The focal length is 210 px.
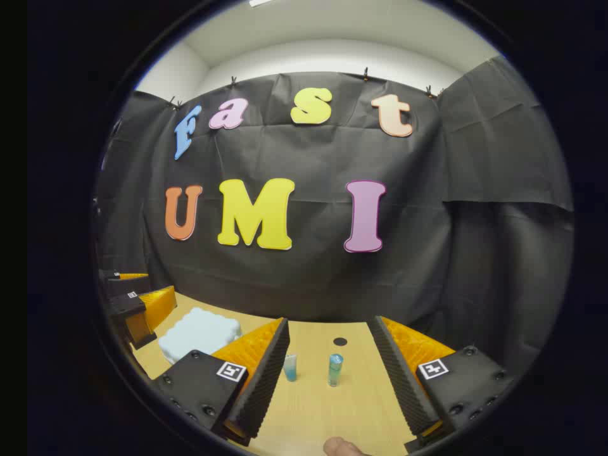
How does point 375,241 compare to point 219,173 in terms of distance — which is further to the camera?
point 219,173

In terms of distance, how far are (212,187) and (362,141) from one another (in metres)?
0.727

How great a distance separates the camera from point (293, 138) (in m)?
0.802

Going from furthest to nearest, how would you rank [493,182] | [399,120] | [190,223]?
[190,223]
[399,120]
[493,182]

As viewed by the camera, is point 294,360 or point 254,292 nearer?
point 294,360

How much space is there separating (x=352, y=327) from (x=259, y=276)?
476 millimetres

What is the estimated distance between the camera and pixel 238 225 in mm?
820

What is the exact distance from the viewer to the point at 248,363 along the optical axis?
80mm

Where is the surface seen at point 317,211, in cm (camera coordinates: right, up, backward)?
(5.1, 7.3, -75.9)

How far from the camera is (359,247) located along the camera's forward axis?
0.733 m

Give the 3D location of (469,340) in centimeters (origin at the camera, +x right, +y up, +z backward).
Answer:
(70.9, -58.2, -51.3)

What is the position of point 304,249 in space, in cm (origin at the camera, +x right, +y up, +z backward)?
(0.0, -9.7, -77.4)

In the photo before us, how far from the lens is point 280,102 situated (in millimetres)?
790

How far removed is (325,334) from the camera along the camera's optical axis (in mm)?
714

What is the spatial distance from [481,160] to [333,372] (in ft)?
3.274

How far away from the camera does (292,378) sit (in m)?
0.418

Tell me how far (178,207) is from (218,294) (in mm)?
548

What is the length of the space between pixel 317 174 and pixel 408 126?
528mm

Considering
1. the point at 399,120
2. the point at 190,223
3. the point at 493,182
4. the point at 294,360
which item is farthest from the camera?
the point at 190,223

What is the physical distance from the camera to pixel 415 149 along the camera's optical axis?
0.721m

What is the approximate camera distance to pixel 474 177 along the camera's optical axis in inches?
22.59

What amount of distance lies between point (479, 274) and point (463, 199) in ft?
1.258

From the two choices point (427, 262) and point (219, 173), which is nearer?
point (427, 262)
